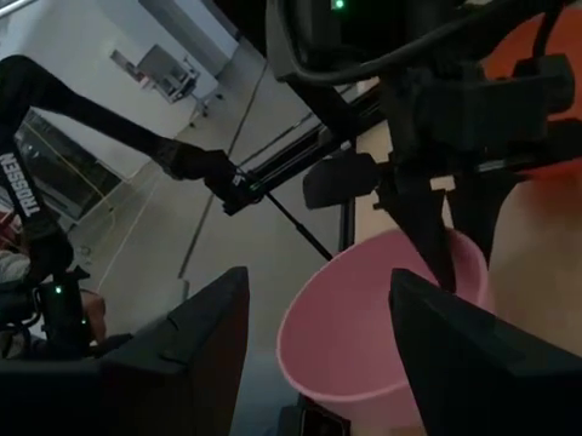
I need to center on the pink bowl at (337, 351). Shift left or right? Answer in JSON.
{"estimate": "right"}
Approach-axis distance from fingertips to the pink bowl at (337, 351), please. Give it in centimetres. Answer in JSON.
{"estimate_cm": 13.7}
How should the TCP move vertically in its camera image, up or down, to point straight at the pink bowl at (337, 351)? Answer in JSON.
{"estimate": "down"}
